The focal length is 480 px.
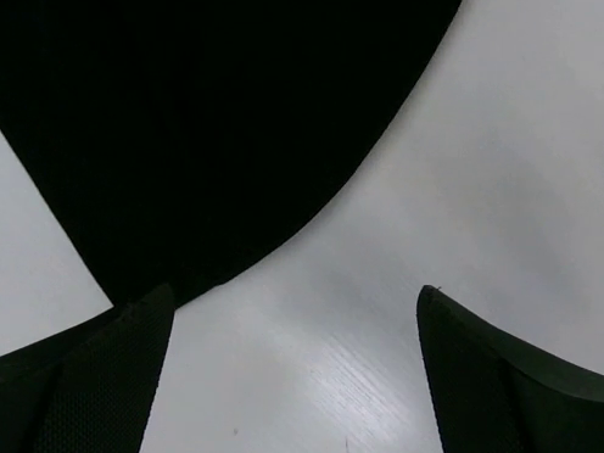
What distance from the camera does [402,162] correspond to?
24.5cm

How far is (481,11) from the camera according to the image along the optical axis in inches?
8.68

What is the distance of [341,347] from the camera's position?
0.280 metres

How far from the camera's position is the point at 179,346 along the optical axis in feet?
0.963

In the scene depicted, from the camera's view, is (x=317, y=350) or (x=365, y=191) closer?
(x=365, y=191)

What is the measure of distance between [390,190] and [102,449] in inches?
7.33

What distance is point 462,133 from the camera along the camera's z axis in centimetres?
23.7

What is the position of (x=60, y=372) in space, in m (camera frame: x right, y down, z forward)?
(-0.042, 0.025, 0.083)

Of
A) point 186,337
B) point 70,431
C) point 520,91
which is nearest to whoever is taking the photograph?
point 70,431

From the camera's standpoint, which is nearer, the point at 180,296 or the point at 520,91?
the point at 520,91

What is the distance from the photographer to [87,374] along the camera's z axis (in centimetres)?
9.2

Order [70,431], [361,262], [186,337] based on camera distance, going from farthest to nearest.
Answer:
[186,337], [361,262], [70,431]

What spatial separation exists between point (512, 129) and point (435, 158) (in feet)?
0.129

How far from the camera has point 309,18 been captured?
0.226 meters

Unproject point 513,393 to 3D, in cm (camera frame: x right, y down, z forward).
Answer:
(3.4, 2.7, 7.5)

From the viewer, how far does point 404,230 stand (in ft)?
0.837

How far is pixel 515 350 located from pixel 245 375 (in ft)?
0.744

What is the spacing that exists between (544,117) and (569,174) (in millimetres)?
32

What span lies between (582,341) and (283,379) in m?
0.174

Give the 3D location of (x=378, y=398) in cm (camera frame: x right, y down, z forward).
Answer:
(4.6, 10.5, 28.8)

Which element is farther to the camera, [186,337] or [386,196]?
[186,337]

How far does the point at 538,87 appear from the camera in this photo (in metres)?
0.227

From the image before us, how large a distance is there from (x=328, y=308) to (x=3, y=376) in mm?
208
